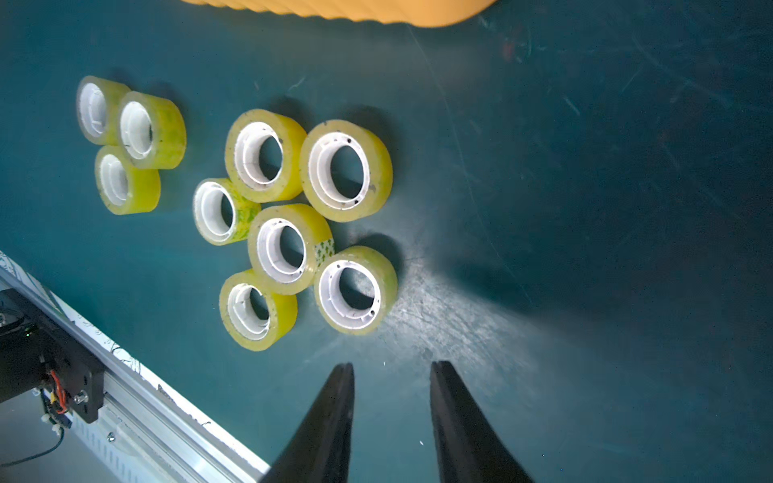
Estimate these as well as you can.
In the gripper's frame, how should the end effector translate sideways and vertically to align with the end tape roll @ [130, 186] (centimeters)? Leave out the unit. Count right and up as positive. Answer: (-18.8, 2.8)
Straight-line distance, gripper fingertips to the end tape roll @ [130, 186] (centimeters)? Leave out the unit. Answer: 22.9
